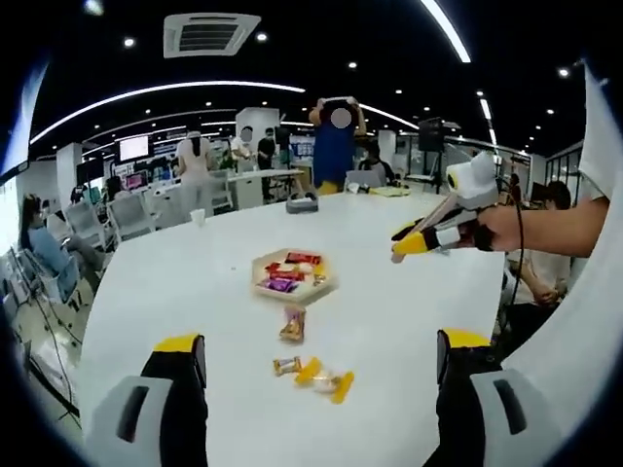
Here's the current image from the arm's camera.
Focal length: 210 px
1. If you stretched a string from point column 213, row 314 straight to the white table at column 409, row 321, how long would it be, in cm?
About 39.4 cm.
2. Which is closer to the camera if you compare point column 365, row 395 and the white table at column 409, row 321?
Point column 365, row 395 is the nearer one.
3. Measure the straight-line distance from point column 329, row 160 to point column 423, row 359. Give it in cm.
162.7 cm or so.
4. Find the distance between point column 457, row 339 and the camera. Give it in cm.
The camera is 8.0 cm from point column 457, row 339.
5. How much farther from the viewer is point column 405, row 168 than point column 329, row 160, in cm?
Approximately 359.7 cm.
